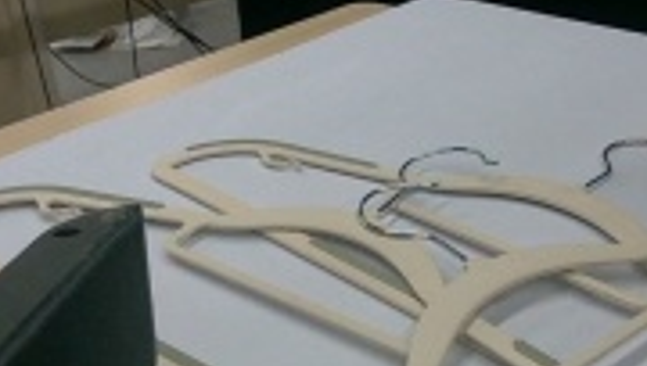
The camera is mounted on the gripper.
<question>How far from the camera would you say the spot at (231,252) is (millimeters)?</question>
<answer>About 380 mm.</answer>
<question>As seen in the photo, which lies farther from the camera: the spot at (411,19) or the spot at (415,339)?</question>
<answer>The spot at (411,19).</answer>
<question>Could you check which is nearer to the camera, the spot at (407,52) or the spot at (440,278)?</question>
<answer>The spot at (440,278).</answer>
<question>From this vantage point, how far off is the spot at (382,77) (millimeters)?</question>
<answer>About 562 mm.</answer>
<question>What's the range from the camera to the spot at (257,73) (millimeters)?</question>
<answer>About 588 mm.</answer>
